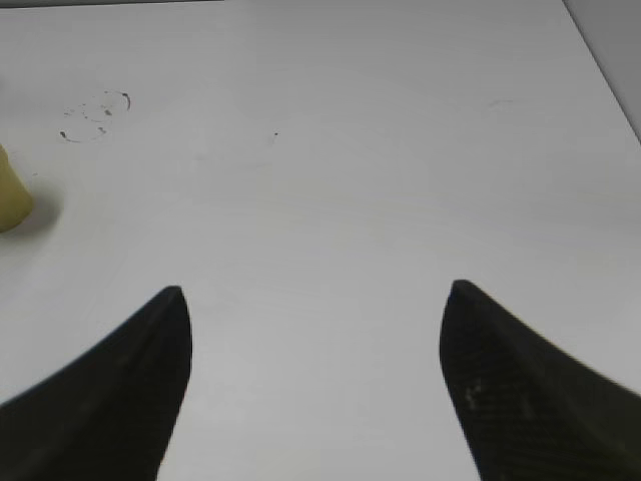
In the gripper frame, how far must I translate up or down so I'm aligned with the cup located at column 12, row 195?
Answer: Down by 7.5 cm.
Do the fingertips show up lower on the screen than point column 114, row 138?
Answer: Yes.
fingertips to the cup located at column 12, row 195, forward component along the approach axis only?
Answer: Around 28.6 cm.
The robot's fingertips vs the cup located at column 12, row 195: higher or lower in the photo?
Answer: Lower.
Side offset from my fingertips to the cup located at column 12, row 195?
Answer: Left by 24.5 cm.
